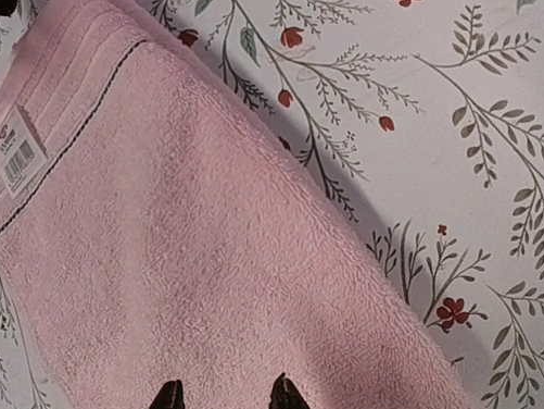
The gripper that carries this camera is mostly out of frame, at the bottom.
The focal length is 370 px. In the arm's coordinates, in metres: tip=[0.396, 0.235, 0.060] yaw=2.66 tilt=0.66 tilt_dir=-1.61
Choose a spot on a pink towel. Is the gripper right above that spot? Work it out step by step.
Pink towel: at (171, 248)
Going straight down, the gripper lands at: (256, 362)
Gap right in the image ≈ -0.031 m
Gap up in the image ≈ 0.042 m
Image right, in the arm's axes = (cos(yaw), sin(yaw)) = (cos(2.66), sin(2.66)) = (-0.886, 0.463)
Image up, in the arm's axes = (-sin(yaw), cos(yaw)) = (-0.463, -0.886)
Move = gap right · image right + gap up · image up = -0.031 · (-0.886, 0.463) + 0.042 · (-0.463, -0.886) = (0.008, -0.052) m
Goal = tip + move = (0.396, 0.235) + (0.008, -0.052) = (0.404, 0.183) m
Length of the move = √(0.008² + (-0.052)²) = 0.053 m
Lined up (within 0.02 m)? 0.053 ≥ 0.02, so no
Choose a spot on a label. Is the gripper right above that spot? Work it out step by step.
Label: at (19, 153)
Going straight down, the gripper lands at: (256, 362)
Gap right in the image ≈ -0.126 m
Gap up in the image ≈ 0.093 m
Image right, in the arm's axes = (cos(yaw), sin(yaw)) = (cos(2.66), sin(2.66)) = (-0.886, 0.463)
Image up, in the arm's axes = (-sin(yaw), cos(yaw)) = (-0.463, -0.886)
Move = gap right · image right + gap up · image up = -0.126 · (-0.886, 0.463) + 0.093 · (-0.463, -0.886) = (0.069, -0.141) m
Goal = tip + move = (0.396, 0.235) + (0.069, -0.141) = (0.465, 0.094) m
Length of the move = √(0.069² + (-0.141)²) = 0.157 m
Lined up (within 0.02 m)? 0.157 ≥ 0.02, so no
